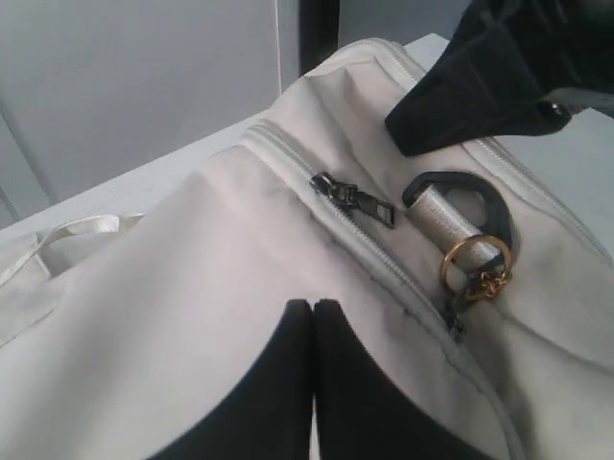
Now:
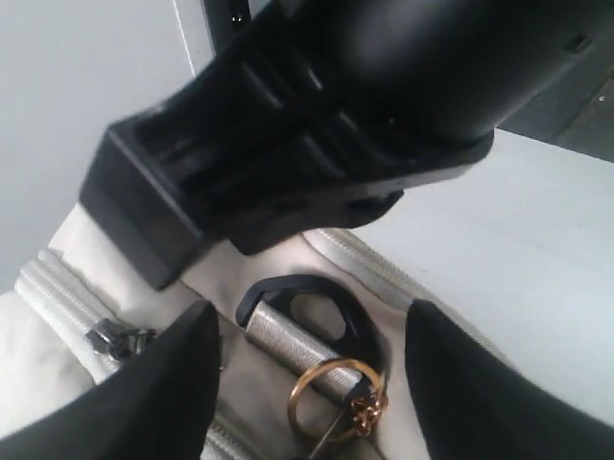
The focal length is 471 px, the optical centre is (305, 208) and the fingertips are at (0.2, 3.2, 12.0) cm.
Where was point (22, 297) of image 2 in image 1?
[250, 150]
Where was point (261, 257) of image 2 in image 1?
[420, 157]
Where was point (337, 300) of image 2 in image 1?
[485, 196]
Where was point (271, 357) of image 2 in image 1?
[426, 231]
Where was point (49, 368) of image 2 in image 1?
[279, 199]
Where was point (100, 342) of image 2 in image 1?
[323, 184]
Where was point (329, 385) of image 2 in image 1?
[469, 257]
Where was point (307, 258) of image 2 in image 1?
[463, 161]
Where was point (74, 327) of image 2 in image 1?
[298, 173]
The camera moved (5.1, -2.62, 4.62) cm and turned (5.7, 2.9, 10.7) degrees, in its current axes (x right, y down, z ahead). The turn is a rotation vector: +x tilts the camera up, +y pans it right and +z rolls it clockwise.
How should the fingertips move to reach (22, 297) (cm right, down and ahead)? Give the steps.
Match in image 1: (250, 150)
Lens distortion: small
Without the rotation = (250, 150) rotated by (-5.7, -2.9, -10.7) degrees = (221, 210)
Disparity in x = 221 - 22 = 199 px
Pixels from centre = 221 - 305 = -84 px
Depth = (focal length · move right - pixels from centre · move ahead) / disparity = (471 · 5.1 - (-84) · 4.62) / 199 = (2402.1 - (-388.08)) / 199 = 2790.18 / 199 = 14.0 cm
Right of the camera = (x - centre x) · depth / focal length = (22 - 305) · 14.0 / 471 = -8.4 cm
Down from the camera = (y - centre y) · depth / focal length = (297 - 208) · 14.0 / 471 = 2.6 cm
From the fingertips = (right, down, depth) - fingertips = (-8.4, 2.6, 14.0) - (0.2, 3.2, 12.0) = (-8.6, -0.6, 2.0) cm
Would closing now pinch that exact spot? no
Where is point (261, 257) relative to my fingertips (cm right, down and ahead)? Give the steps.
Match in image 1: (420, 157)
Lens distortion: small
Without the rotation = (420, 157) rotated by (-5.7, -2.9, -10.7) degrees = (387, 186)
Disparity in x = 387 - 261 = 126 px
Pixels from centre = 387 - 305 = 82 px
Depth = (focal length · move right - pixels from centre · move ahead) / disparity = (471 · 5.1 - 82 · 4.62) / 126 = (2402.1 - 378.84) / 126 = 2023.26 / 126 = 16.1 cm
Right of the camera = (x - centre x) · depth / focal length = (261 - 305) · 16.1 / 471 = -1.5 cm
Down from the camera = (y - centre y) · depth / focal length = (257 - 208) · 16.1 / 471 = 1.7 cm
From the fingertips = (right, down, depth) - fingertips = (-1.5, 1.7, 16.1) - (0.2, 3.2, 12.0) = (-1.7, -1.5, 4.1) cm
Would closing now pinch that exact spot? no
